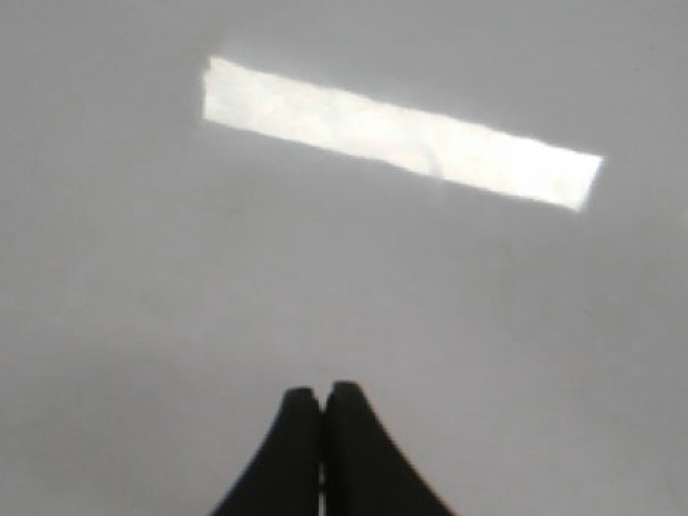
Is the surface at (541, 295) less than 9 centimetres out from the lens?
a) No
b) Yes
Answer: a
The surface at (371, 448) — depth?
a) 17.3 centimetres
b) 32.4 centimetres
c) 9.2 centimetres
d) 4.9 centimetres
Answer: c
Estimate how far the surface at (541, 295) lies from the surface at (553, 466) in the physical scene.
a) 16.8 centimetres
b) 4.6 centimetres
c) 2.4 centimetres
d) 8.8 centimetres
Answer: b
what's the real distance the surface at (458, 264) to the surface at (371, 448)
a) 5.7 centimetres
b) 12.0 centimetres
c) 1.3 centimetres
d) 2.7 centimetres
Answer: b
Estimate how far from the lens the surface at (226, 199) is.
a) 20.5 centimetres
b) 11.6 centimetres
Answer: a
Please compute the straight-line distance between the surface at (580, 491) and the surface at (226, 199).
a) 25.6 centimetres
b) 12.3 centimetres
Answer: b
